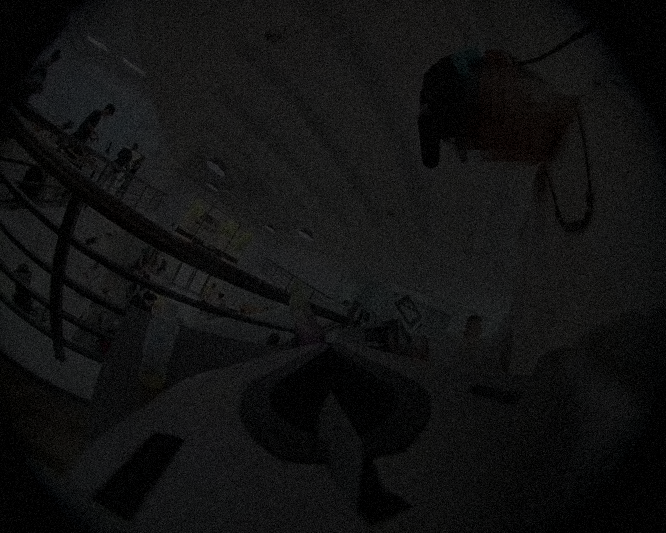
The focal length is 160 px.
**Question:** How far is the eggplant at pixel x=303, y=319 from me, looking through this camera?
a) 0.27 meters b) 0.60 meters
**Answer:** a) 0.27 meters

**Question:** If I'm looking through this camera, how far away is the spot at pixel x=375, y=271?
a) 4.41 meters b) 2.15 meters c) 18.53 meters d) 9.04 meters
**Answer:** a) 4.41 meters

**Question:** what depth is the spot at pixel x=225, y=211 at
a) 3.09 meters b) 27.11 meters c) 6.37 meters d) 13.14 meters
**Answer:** c) 6.37 meters

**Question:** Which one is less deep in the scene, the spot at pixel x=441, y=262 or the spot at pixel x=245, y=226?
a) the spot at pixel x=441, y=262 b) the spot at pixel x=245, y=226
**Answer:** a) the spot at pixel x=441, y=262

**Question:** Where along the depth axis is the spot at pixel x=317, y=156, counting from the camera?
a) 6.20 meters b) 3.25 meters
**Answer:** b) 3.25 meters

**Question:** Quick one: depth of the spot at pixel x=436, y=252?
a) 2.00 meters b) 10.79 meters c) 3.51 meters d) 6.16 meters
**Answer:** c) 3.51 meters

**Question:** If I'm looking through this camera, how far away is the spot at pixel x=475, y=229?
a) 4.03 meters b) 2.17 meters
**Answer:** b) 2.17 meters

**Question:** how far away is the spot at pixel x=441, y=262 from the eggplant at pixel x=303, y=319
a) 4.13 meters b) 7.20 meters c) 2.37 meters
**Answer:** a) 4.13 meters

